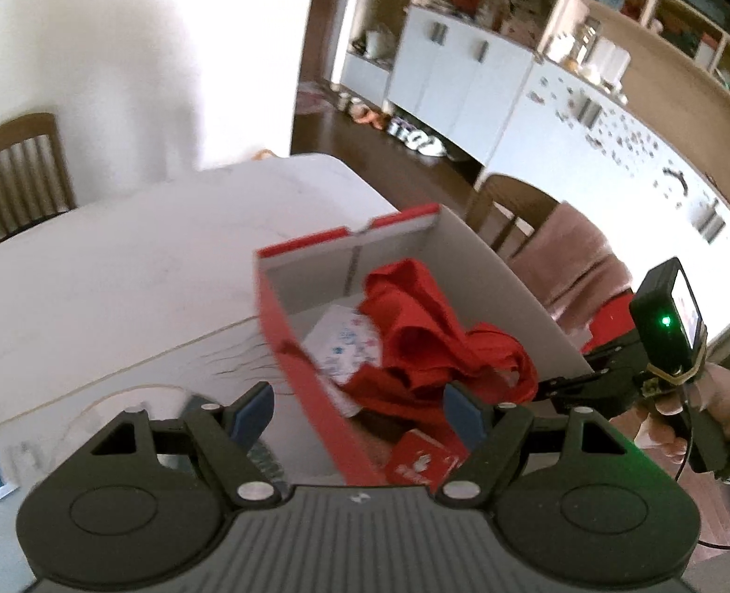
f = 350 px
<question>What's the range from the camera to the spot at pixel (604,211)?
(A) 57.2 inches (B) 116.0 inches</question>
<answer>A</answer>
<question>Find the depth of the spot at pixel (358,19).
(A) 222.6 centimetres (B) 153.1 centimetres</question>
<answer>A</answer>
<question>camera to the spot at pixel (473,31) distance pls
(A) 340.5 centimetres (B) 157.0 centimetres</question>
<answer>B</answer>
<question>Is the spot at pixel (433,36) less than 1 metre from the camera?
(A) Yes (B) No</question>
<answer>B</answer>
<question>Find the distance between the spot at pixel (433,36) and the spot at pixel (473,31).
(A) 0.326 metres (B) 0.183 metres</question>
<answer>A</answer>
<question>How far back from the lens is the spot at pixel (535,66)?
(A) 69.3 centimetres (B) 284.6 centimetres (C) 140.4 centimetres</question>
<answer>C</answer>
